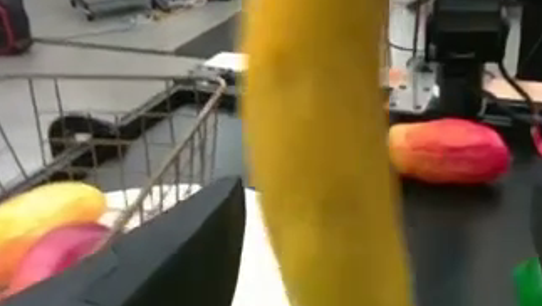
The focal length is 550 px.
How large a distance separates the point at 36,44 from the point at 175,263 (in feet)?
12.812

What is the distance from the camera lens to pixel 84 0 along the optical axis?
13.466 ft

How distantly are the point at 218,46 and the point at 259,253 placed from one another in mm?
3029

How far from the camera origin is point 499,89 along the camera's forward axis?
2.104 feet

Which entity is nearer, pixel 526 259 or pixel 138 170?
pixel 526 259

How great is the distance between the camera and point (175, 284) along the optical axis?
0.075m

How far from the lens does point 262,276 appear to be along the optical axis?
0.425 meters

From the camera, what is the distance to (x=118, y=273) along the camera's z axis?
71 millimetres

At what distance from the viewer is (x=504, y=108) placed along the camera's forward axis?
58.6 cm

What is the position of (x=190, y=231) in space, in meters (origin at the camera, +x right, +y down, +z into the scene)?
(-0.011, 0.011, 0.082)

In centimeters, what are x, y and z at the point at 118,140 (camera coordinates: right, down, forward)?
(-16.8, -1.6, 63.6)

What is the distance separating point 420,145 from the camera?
496 mm

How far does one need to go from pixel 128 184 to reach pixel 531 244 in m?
0.382

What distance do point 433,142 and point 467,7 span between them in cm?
14.9

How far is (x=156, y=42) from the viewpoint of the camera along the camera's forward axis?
350.6cm

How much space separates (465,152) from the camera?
482 mm

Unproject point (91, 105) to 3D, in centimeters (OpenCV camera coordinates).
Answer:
(-86.1, -24.0, 275.8)

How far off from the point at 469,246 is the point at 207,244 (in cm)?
39.1

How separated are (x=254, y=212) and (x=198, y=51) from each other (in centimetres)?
294.4
